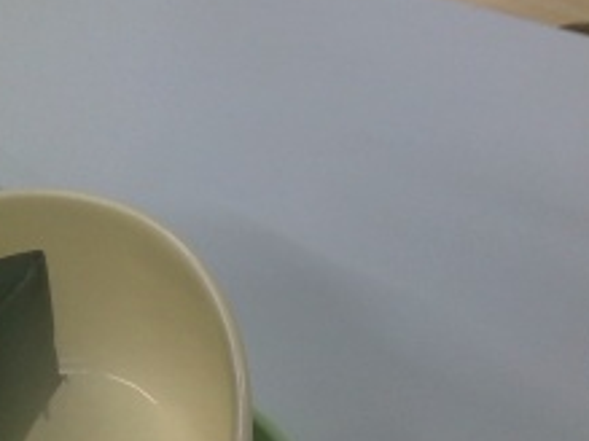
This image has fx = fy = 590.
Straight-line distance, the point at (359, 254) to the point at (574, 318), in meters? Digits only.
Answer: 0.066
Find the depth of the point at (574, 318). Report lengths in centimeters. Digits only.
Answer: 16.9
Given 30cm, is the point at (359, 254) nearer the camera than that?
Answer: Yes
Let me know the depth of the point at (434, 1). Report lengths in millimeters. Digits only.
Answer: 277
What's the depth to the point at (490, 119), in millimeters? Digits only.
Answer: 223
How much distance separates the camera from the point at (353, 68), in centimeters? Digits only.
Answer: 25.3
